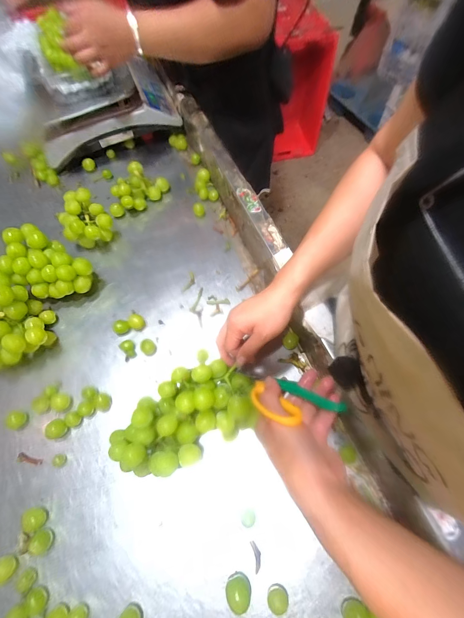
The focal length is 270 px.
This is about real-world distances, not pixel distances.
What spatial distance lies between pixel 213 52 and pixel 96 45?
207 millimetres

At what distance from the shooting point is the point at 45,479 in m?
0.374

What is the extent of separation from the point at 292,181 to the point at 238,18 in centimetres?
140.1

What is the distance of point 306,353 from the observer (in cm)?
42.1

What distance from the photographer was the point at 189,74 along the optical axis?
556mm

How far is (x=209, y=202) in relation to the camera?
0.592 m

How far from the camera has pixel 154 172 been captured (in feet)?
2.081

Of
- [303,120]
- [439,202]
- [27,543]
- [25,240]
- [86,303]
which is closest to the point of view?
[439,202]

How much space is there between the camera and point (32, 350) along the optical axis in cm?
43.4

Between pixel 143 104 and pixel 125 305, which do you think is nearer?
pixel 125 305

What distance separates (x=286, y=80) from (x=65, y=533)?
1008 mm

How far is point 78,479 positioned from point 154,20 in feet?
2.377

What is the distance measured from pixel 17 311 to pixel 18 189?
1.327 ft

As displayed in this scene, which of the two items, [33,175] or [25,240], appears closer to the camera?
[25,240]

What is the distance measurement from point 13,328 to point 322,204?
5.570 feet

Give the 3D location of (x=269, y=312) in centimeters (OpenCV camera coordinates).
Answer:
(4.7, 0.5, 34.2)

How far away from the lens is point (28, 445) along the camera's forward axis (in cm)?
38.9

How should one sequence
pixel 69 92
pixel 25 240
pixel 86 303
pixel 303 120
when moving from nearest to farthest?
pixel 25 240 < pixel 86 303 < pixel 69 92 < pixel 303 120

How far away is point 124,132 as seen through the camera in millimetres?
634

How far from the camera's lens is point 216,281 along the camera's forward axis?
0.510 metres

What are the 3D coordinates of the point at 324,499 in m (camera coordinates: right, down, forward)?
(0.068, 0.141, 0.201)

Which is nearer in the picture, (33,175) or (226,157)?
(226,157)

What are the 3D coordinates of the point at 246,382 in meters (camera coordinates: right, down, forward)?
(0.019, 0.097, 0.357)
